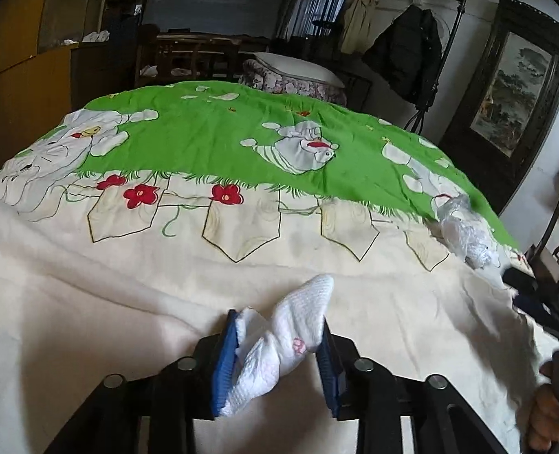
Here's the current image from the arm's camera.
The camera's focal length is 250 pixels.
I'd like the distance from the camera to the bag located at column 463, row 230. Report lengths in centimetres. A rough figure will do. 21 cm, roughly.
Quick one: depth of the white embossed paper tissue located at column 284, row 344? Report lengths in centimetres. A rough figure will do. I'd estimate 10 cm.
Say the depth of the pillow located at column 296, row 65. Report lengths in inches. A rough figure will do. The depth is 66 in.
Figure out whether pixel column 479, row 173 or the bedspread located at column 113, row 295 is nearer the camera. the bedspread located at column 113, row 295
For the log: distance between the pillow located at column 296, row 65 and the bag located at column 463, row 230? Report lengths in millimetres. Just about 1948 mm.
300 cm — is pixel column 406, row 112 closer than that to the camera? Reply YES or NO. YES
